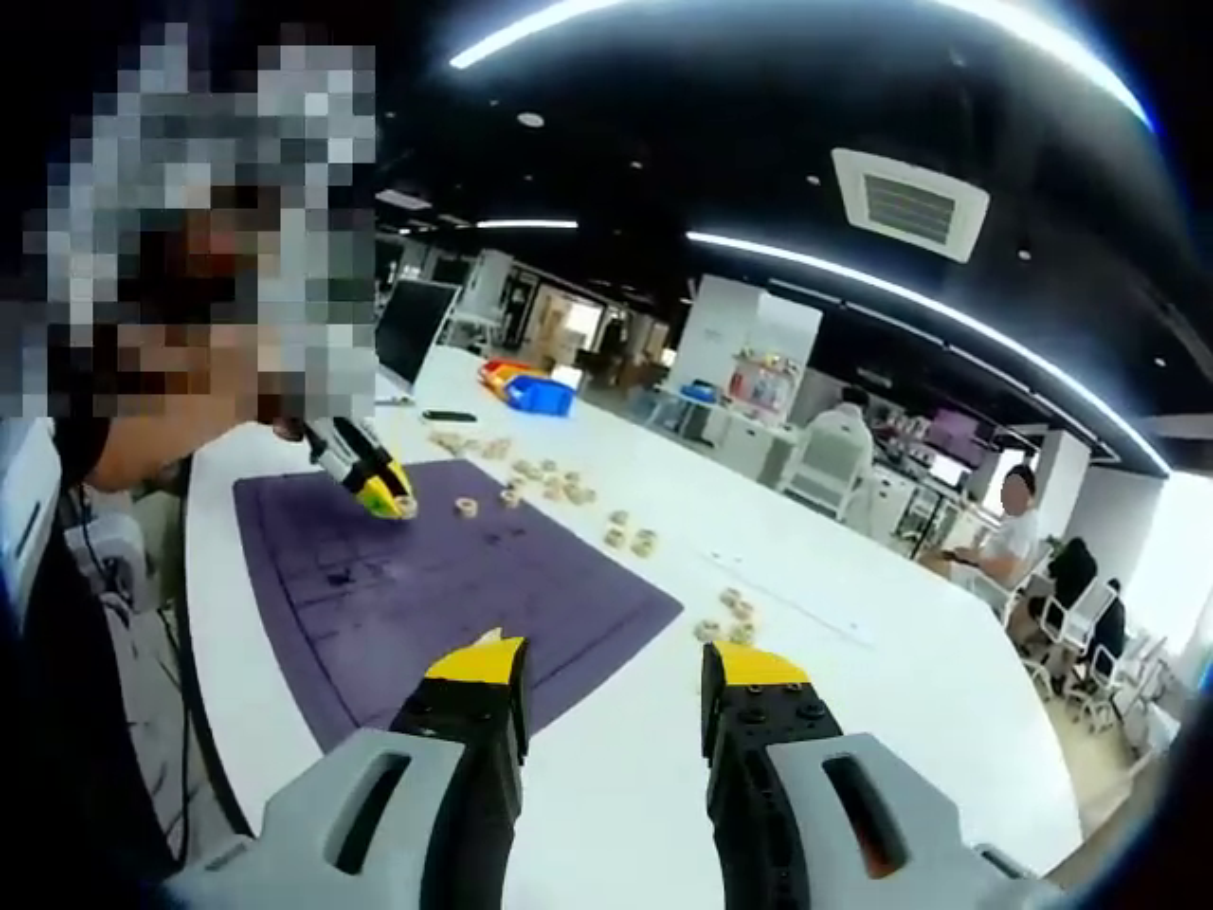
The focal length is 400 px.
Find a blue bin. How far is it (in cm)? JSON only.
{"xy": [527, 393], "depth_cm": 99.8}
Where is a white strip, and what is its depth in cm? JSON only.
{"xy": [923, 302], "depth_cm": 277.5}
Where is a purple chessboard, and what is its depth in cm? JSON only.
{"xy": [364, 598], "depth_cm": 26.0}
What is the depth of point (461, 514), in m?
0.441
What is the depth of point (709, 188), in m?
2.755
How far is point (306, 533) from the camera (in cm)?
29.1
